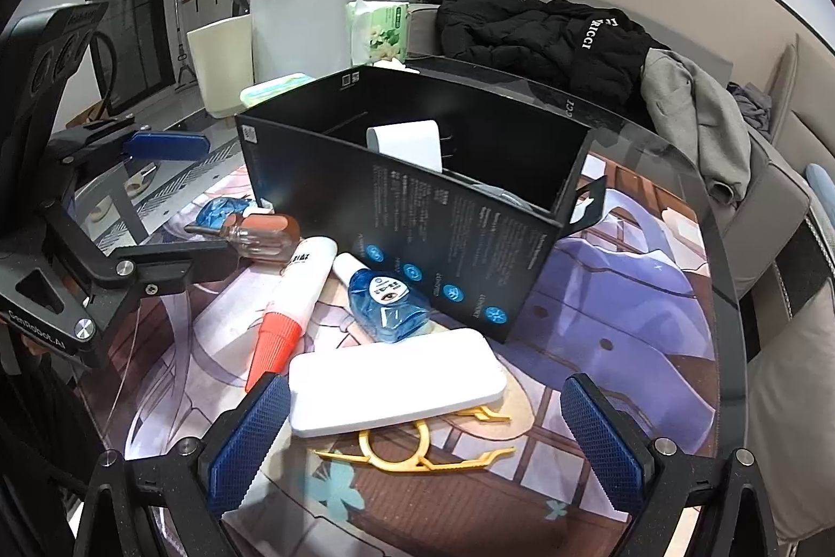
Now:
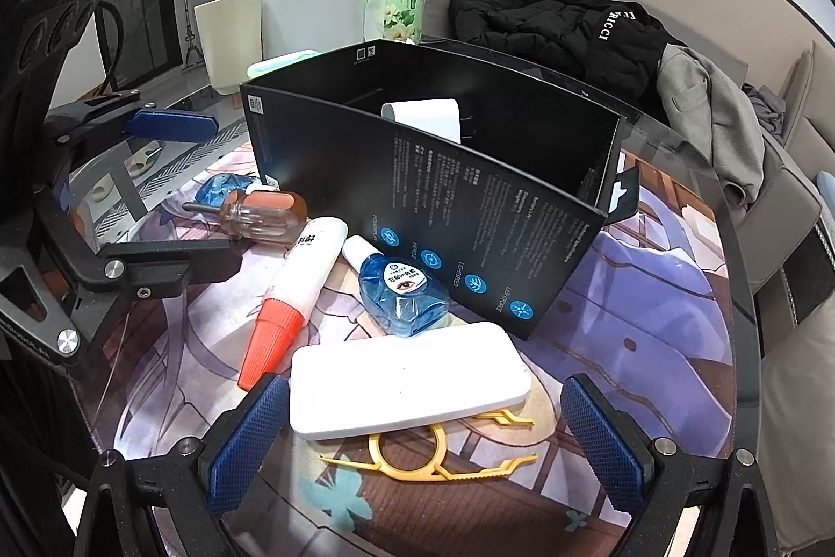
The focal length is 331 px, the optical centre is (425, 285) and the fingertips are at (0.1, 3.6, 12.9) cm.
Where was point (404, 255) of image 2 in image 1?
[388, 269]
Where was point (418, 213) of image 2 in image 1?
[398, 231]
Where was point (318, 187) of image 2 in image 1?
[309, 209]
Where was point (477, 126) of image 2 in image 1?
[457, 144]
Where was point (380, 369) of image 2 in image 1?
[369, 372]
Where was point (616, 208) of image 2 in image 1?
[582, 217]
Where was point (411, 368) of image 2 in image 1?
[396, 371]
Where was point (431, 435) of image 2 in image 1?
[416, 431]
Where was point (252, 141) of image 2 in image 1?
[247, 166]
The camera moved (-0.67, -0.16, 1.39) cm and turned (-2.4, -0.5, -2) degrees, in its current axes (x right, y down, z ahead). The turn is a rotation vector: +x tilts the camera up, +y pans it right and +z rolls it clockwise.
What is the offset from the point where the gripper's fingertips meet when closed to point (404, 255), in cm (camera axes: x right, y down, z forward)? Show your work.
Match in image 1: (388, 269)
Lens distortion: too large to triangulate
Depth ≈ 14.9 cm
Right of the camera = (x − centre x) × depth ÷ focal length = (404 − 425) × 14.9 ÷ 331 = -0.9 cm
Down from the camera = (y − centre y) × depth ÷ focal length = (255 − 285) × 14.9 ÷ 331 = -1.4 cm
From the fingertips = (right, down, depth) − fingertips = (-0.9, -1.4, 14.9) − (0.1, 3.6, 12.9) = (-1.0, -5.0, 2.0) cm
Between the fingers? no
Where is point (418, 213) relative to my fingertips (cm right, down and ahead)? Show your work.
Match in image 1: (398, 231)
Lens distortion: small
Corrected for the turn = (398, 231) rotated by (2.4, 0.5, 2) degrees = (403, 216)
Parallax in x = 403 − 418 = -15 px
Pixels from centre = 403 − 425 = -22 px
Depth = (focal length × move right − pixels from centre × move ahead) ÷ parallax = (331 × (-0.67) − (-22) × 1.39) ÷ (-15) = (-221.77 − (-30.58)) ÷ (-15) = -191.19 ÷ (-15) = 12.7 cm
Right of the camera = (x − centre x) × depth ÷ focal length = (418 − 425) × 12.7 ÷ 331 = -0.3 cm
Down from the camera = (y − centre y) × depth ÷ focal length = (213 − 285) × 12.7 ÷ 331 = -2.8 cm
From the fingertips = (right, down, depth) − fingertips = (-0.3, -2.8, 12.7) − (0.1, 3.6, 12.9) = (-0.4, -6.4, -0.2) cm
Between the fingers? no
